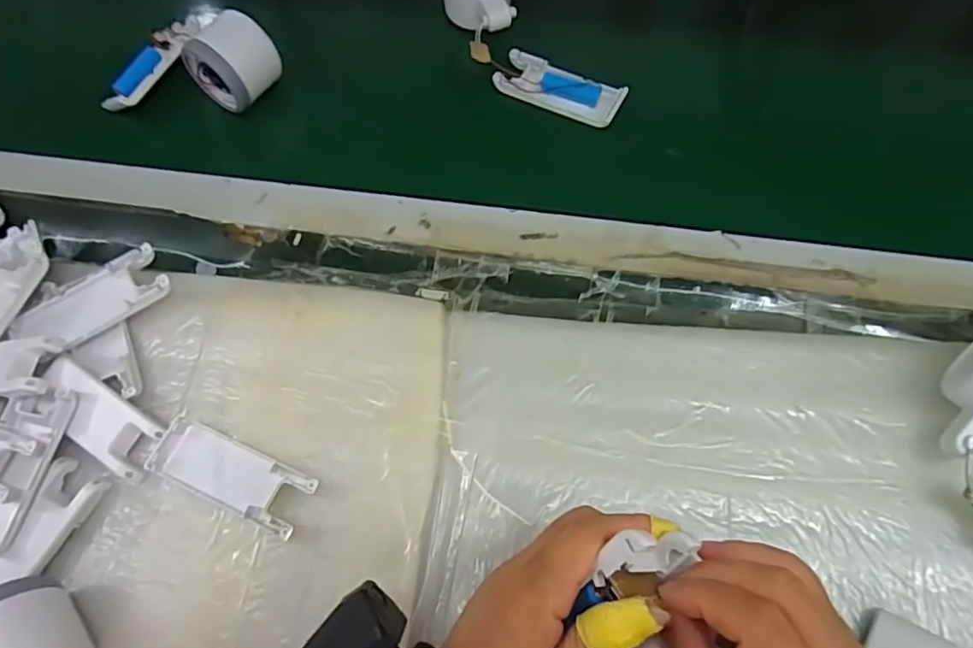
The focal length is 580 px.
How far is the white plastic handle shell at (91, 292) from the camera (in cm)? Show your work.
Opposite edges: (11, 338), (154, 256)
Real span ≈ 11.4 cm
Apparent span = √((154 - 11)² + (338 - 256)²) = 165 px
Distance = focal length × real span / apparent span = 580 × 11.4 / 165 = 40.1 cm
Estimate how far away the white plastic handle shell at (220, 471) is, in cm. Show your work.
Opposite edges: (148, 454), (293, 529)
Real span ≈ 10.1 cm
Apparent span = √((293 - 148)² + (529 - 454)²) = 163 px
Distance = focal length × real span / apparent span = 580 × 10.1 / 163 = 35.9 cm
